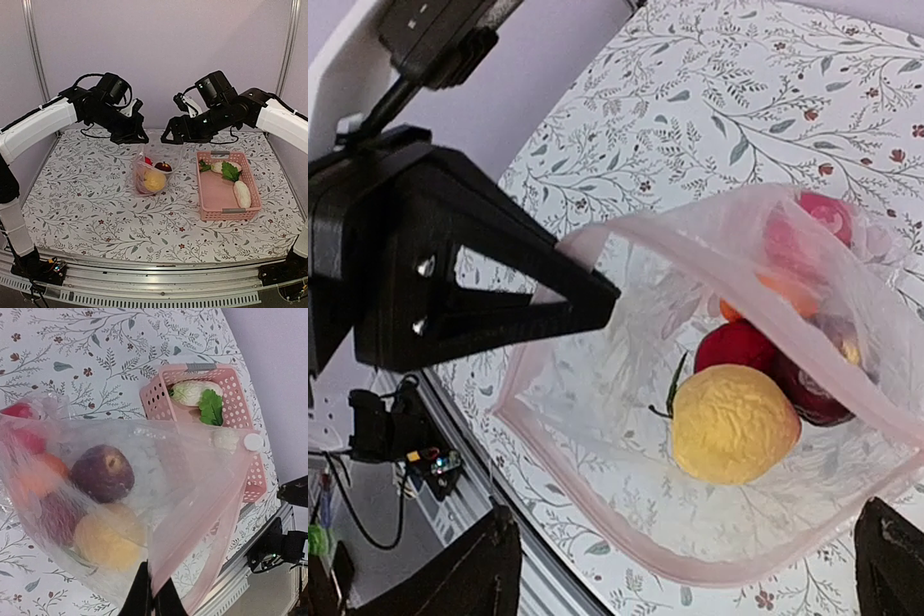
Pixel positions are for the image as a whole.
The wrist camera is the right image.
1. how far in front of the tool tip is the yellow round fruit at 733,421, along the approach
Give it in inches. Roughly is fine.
About 5 inches
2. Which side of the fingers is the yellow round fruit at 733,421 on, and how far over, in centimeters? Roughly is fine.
Right by 3 centimeters
